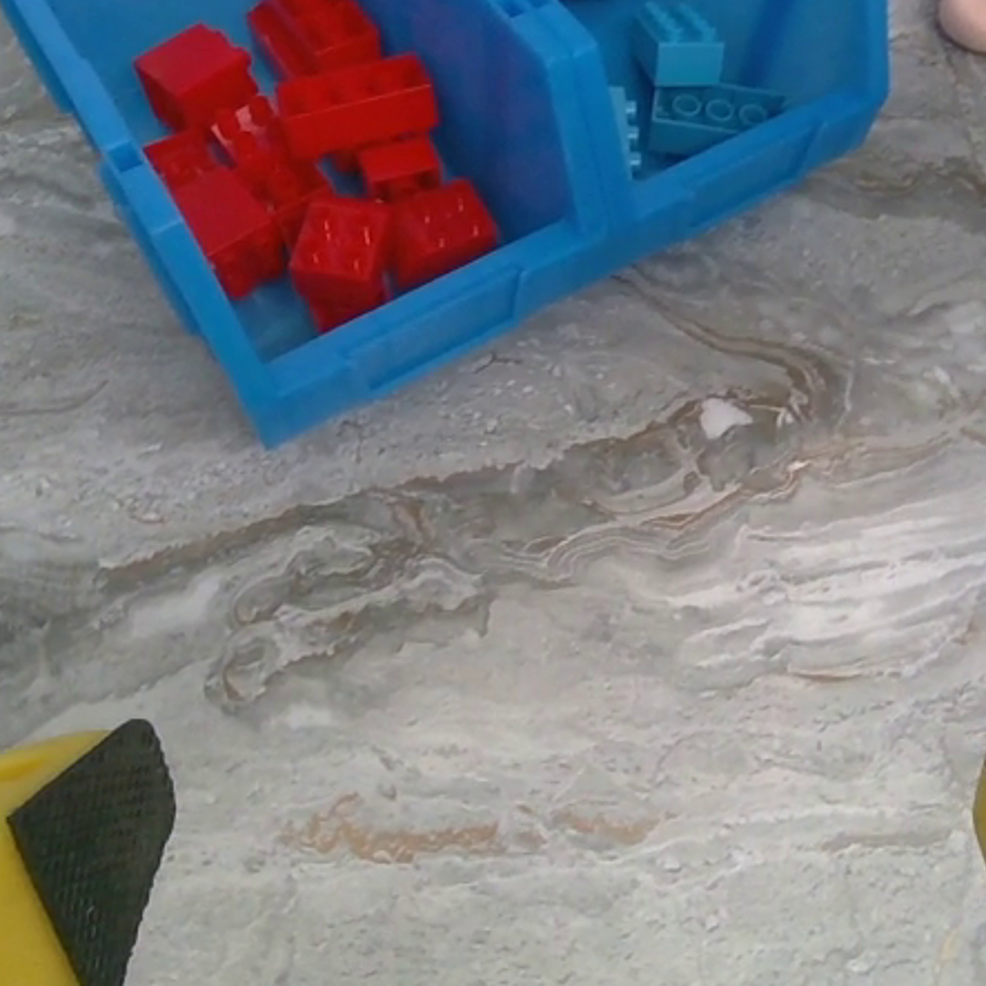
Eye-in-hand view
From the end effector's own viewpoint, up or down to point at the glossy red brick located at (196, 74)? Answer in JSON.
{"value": "up"}
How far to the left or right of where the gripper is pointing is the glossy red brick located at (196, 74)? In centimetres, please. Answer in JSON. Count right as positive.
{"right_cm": -16}
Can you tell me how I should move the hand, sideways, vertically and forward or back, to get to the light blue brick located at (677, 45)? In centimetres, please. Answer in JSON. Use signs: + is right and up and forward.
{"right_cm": 5, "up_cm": 7, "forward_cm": 37}
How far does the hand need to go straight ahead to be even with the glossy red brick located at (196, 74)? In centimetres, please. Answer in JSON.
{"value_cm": 35}
